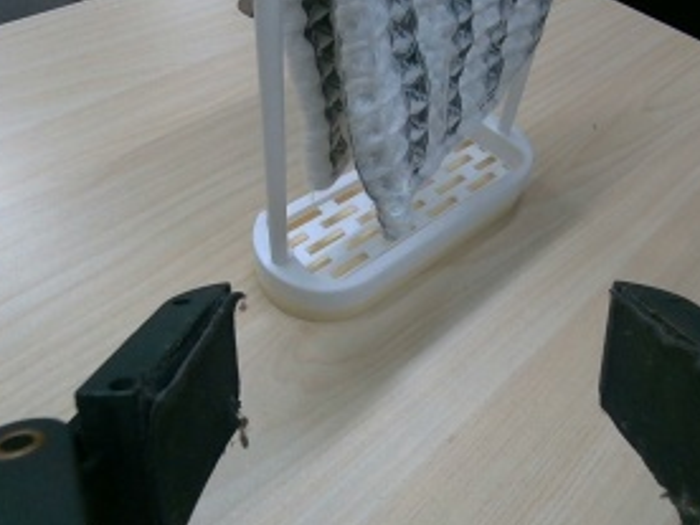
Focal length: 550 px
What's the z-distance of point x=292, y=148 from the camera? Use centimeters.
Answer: 32.1
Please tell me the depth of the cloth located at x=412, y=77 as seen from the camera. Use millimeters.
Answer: 166
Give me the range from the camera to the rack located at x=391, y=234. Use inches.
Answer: 7.3
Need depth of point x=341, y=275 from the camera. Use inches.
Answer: 10.0
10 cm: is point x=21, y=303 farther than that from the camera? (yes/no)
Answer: Yes
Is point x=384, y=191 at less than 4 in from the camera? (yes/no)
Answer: No
